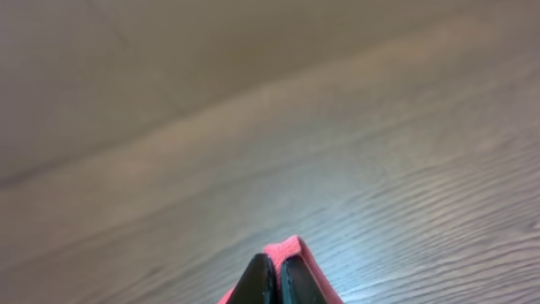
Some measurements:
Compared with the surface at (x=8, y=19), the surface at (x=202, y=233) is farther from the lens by 13.9 centimeters.
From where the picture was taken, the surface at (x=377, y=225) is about 51.3 centimeters away.
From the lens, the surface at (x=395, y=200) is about 52.1 centimeters away.
